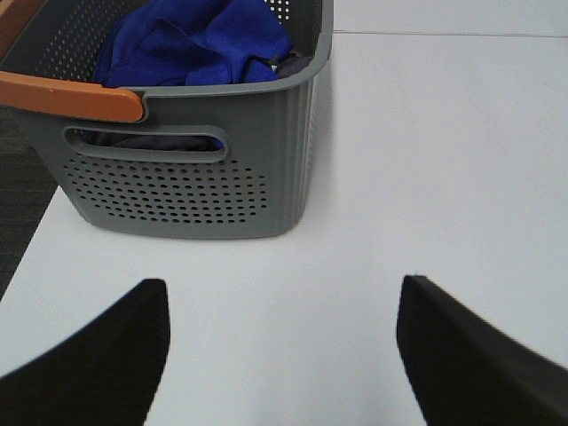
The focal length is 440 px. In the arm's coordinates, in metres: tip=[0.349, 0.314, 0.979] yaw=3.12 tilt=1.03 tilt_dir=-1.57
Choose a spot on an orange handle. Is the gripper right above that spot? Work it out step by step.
Orange handle: pixel (72, 98)
Where the gripper would land: below the picture
Gap right in the picture ~ -0.136 m
Gap up in the picture ~ 0.173 m
Picture right, in the arm's axes = (cos(yaw), sin(yaw)) = (cos(3.12), sin(3.12)) = (-1.000, 0.022)
Picture up, in the arm's axes = (-sin(yaw), cos(yaw)) = (-0.022, -1.000)
Move = gap right * picture right + gap up * picture up = -0.136 * (-1.000, 0.022) + 0.173 * (-0.022, -1.000) = (0.132, -0.176) m
Goal = tip + move = (0.349, 0.314) + (0.132, -0.176) = (0.481, 0.138) m
Length of the move = sqrt(0.132**2 + (-0.176)**2) = 0.220 m
Lined up (within 0.02 m)? 0.220 >= 0.02, so no
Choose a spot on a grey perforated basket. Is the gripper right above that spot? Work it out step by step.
Grey perforated basket: pixel (191, 178)
Where the gripper would land: below the picture
Gap right in the picture ~ -0.075 m
Gap up in the picture ~ 0.176 m
Picture right, in the arm's axes = (cos(yaw), sin(yaw)) = (cos(3.12), sin(3.12)) = (-1.000, 0.022)
Picture up, in the arm's axes = (-sin(yaw), cos(yaw)) = (-0.022, -1.000)
Move = gap right * picture right + gap up * picture up = -0.075 * (-1.000, 0.022) + 0.176 * (-0.022, -1.000) = (0.071, -0.178) m
Goal = tip + move = (0.349, 0.314) + (0.071, -0.178) = (0.420, 0.136) m
Length of the move = sqrt(0.071**2 + (-0.178)**2) = 0.192 m
Lined up (within 0.02 m)? 0.192 >= 0.02, so no
